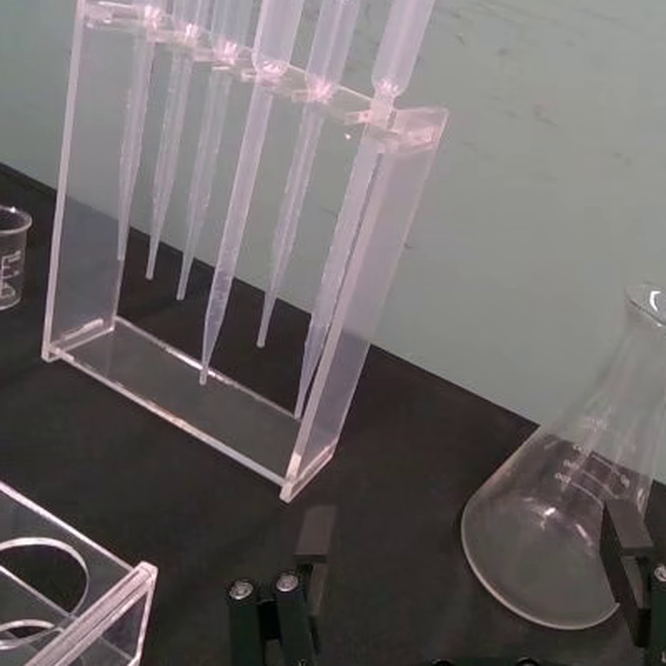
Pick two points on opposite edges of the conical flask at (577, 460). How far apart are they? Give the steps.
Real span: about 15.5 cm
Endpoints: (518, 613), (646, 286)
Apparent span = sqrt((646 - 518)^2 + (613 - 286)^2) = 351 px
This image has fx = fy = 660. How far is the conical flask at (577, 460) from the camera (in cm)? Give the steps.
Depth = focal length * real span / apparent span = 660 * 15.5 / 351 = 29.1 cm
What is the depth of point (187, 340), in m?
0.396
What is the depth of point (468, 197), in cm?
67.0
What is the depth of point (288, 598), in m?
0.145
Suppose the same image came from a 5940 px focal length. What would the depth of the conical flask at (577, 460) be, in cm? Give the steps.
Depth = focal length * real span / apparent span = 5940 * 15.5 / 351 = 262.3 cm
